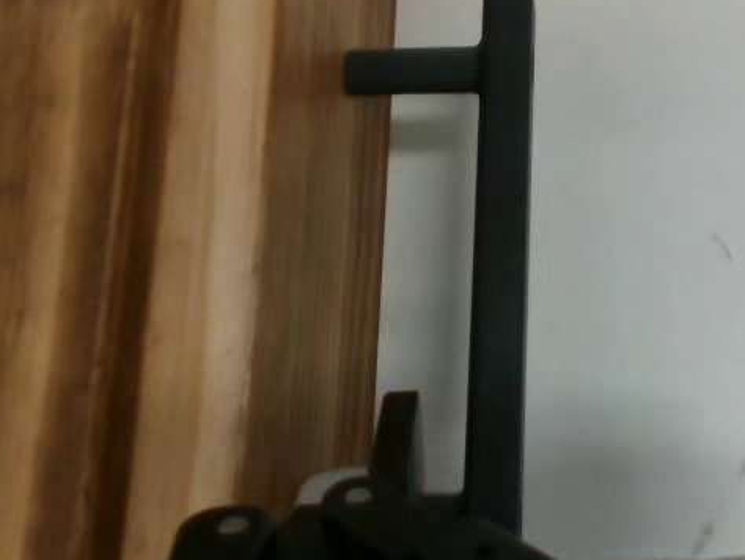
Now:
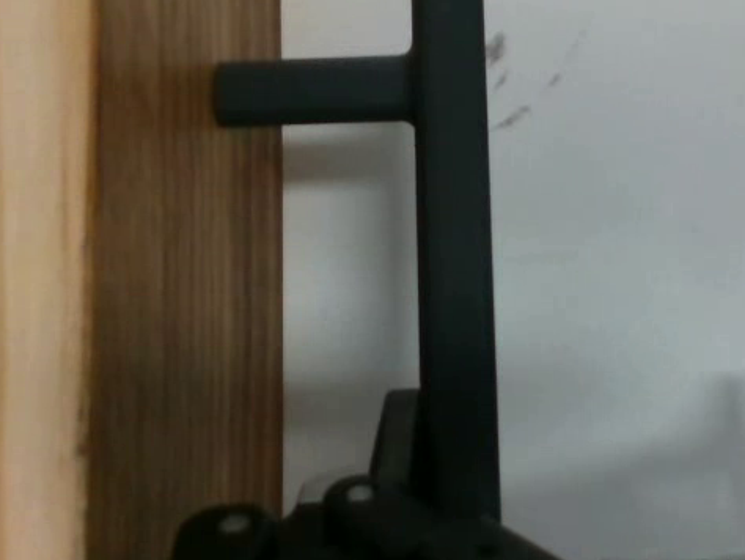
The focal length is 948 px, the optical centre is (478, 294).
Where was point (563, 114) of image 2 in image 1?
out of view
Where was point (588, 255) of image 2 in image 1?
out of view
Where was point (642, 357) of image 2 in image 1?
out of view
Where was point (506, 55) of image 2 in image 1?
out of view
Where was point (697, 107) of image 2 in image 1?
out of view
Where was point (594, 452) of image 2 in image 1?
out of view
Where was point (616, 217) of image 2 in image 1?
out of view
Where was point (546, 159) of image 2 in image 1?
out of view
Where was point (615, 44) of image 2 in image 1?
out of view
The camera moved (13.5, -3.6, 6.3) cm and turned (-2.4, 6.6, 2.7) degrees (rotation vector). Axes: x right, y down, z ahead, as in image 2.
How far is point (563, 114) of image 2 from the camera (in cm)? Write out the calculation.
Match in image 1: out of view, so can't triangulate
Estimated depth ~ 25.3 cm
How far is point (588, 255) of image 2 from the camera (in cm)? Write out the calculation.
Match in image 1: out of view, so can't triangulate
Estimated depth ~ 24.7 cm
